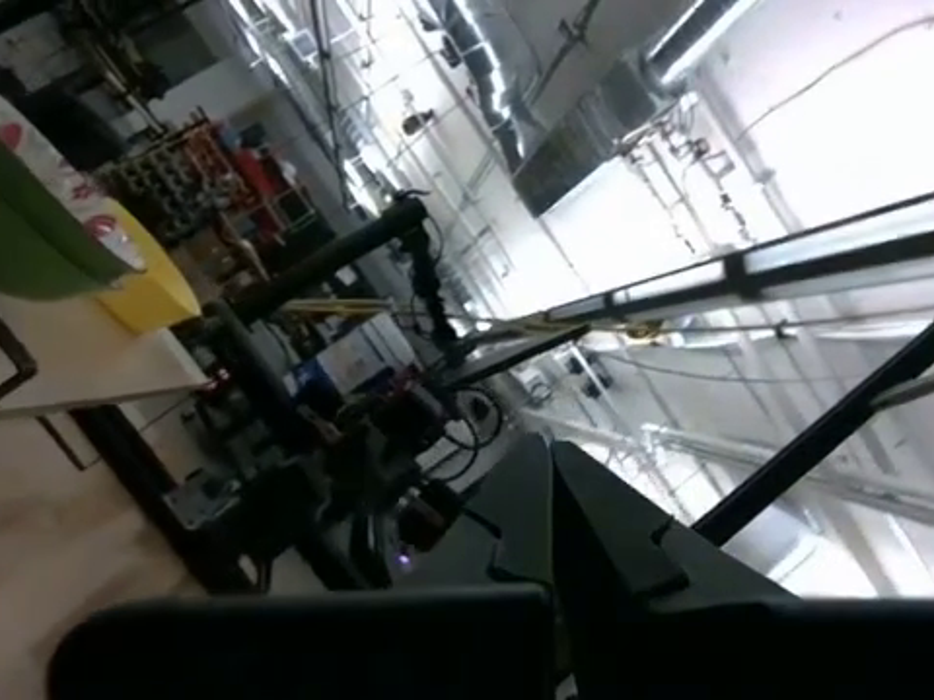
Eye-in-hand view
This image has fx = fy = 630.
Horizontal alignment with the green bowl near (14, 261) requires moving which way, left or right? left
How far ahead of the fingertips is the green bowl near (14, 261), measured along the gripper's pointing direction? 223 millimetres
